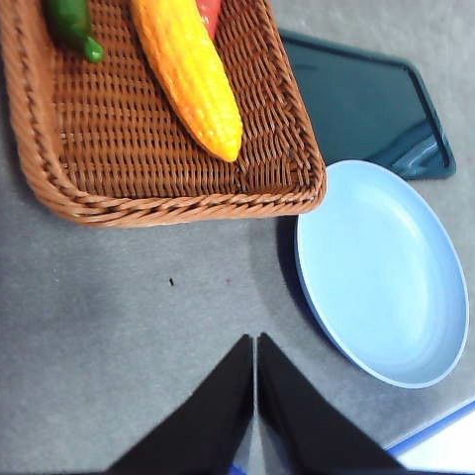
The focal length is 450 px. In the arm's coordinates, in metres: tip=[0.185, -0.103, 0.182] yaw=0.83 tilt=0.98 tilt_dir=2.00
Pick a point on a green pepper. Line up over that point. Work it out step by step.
Green pepper: pixel (73, 24)
Where the gripper would land: (106, 422)
Error right in the picture ≈ -0.069 m
Error up in the picture ≈ 0.224 m
Picture right, in the arm's axes = (cos(yaw), sin(yaw)) = (cos(0.83), sin(0.83)) = (0.675, 0.738)
Picture up, in the arm's axes = (-sin(yaw), cos(yaw)) = (-0.738, 0.675)
Move = error right * picture right + error up * picture up = -0.069 * (0.675, 0.738) + 0.224 * (-0.738, 0.675) = (-0.212, 0.100) m
Goal = tip + move = (0.185, -0.103) + (-0.212, 0.100) = (-0.027, -0.003) m
Length of the move = sqrt((-0.212)^2 + 0.100^2) = 0.234 m
Lined up to begin with (within 0.02 m)? 0.234 >= 0.02, so no
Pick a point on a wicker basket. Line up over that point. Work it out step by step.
Wicker basket: pixel (81, 203)
Where the gripper would land: (106, 422)
Error right in the picture ≈ -0.044 m
Error up in the picture ≈ 0.087 m
Picture right, in the arm's axes = (cos(yaw), sin(yaw)) = (cos(0.83), sin(0.83)) = (0.675, 0.738)
Picture up, in the arm's axes = (-sin(yaw), cos(yaw)) = (-0.738, 0.675)
Move = error right * picture right + error up * picture up = -0.044 * (0.675, 0.738) + 0.087 * (-0.738, 0.675) = (-0.094, 0.026) m
Goal = tip + move = (0.185, -0.103) + (-0.094, 0.026) = (0.091, -0.077) m
Length of the move = sqrt((-0.094)^2 + 0.026^2) = 0.098 m
Lined up to begin with (within 0.02 m)? 0.098 >= 0.02, so no
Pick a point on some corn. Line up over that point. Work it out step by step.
Corn: pixel (187, 74)
Where the gripper would land: (106, 422)
Error right in the picture ≈ 0.004 m
Error up in the picture ≈ 0.211 m
Picture right, in the arm's axes = (cos(yaw), sin(yaw)) = (cos(0.83), sin(0.83)) = (0.675, 0.738)
Picture up, in the arm's axes = (-sin(yaw), cos(yaw)) = (-0.738, 0.675)
Move = error right * picture right + error up * picture up = 0.004 * (0.675, 0.738) + 0.211 * (-0.738, 0.675) = (-0.153, 0.145) m
Goal = tip + move = (0.185, -0.103) + (-0.153, 0.145) = (0.032, 0.042) m
Length of the move = sqrt((-0.153)^2 + 0.145^2) = 0.211 m
Lined up to begin with (within 0.02 m)? 0.211 >= 0.02, so no
